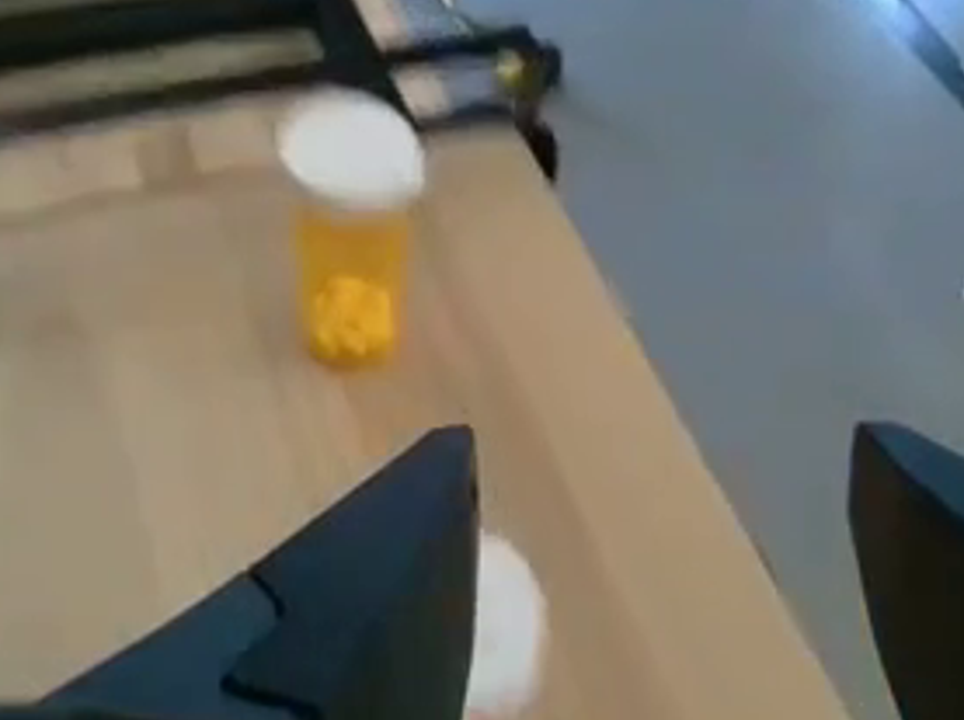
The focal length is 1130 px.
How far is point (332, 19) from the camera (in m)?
0.522
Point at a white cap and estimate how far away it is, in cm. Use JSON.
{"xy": [349, 147], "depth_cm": 21.2}
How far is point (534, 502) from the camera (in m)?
0.238
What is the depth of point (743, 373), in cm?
149.5
